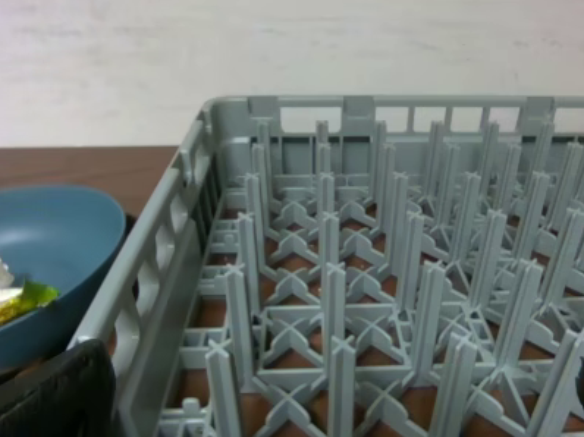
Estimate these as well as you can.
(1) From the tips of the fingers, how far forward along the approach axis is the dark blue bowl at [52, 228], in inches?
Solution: About 11.1 inches
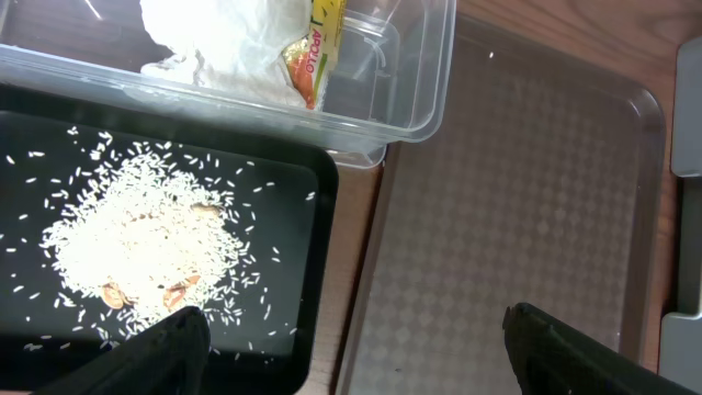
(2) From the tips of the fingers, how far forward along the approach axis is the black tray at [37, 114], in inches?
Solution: About 7.6 inches
